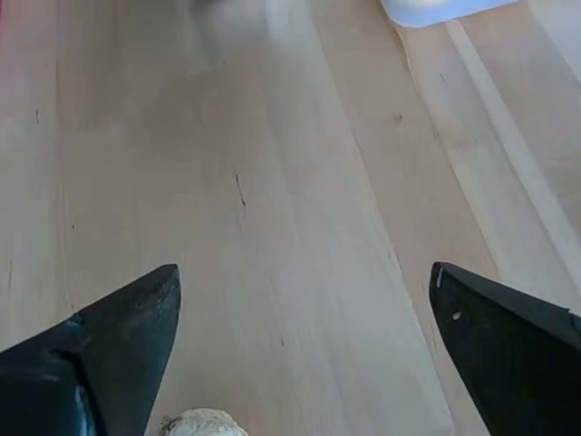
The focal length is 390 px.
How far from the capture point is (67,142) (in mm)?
248

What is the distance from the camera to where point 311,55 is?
266mm

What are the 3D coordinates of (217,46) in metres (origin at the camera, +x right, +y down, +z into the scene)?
(-0.052, -0.120, 0.273)

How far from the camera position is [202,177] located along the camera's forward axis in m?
0.234

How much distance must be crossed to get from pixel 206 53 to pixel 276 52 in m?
0.049

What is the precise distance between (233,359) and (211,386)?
0.055 ft

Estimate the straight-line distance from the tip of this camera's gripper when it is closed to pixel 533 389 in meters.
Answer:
0.056

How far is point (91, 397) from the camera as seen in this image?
6.3 centimetres

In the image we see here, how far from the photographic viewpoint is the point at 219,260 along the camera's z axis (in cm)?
21.5

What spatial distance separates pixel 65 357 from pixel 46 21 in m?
0.330

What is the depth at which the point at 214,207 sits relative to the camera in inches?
8.92

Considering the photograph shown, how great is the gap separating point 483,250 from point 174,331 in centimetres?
17.2

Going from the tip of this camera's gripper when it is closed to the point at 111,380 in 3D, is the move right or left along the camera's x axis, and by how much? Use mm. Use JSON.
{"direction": "left", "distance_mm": 35}

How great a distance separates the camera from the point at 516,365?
76 mm

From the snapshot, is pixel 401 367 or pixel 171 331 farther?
pixel 401 367

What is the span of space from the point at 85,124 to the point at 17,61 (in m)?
0.089

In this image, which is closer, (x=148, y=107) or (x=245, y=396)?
(x=245, y=396)

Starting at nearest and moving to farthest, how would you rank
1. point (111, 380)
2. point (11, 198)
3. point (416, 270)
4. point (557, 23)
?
point (111, 380) < point (416, 270) < point (11, 198) < point (557, 23)

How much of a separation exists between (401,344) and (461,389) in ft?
0.106

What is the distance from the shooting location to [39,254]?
0.219 metres

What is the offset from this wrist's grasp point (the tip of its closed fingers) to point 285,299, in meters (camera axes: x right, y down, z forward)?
(-0.006, 0.024, 0.096)

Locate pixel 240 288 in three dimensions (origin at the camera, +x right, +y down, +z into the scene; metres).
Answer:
(-0.027, 0.038, 0.208)

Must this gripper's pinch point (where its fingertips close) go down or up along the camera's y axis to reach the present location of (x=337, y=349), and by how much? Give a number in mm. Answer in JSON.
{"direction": "down", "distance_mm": 47}

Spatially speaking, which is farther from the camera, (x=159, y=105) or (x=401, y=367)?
(x=159, y=105)

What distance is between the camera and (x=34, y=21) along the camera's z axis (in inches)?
11.49

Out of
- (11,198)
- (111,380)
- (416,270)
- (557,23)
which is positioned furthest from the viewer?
(557,23)

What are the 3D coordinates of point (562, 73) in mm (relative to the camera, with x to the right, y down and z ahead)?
(167, -89, 252)
